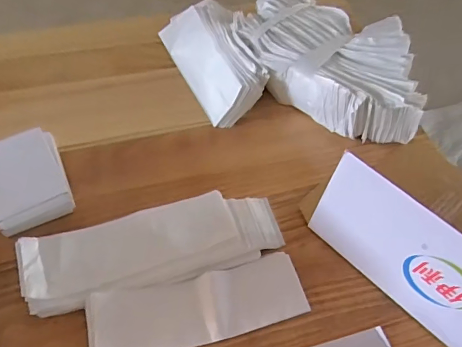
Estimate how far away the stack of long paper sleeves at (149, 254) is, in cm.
52.8
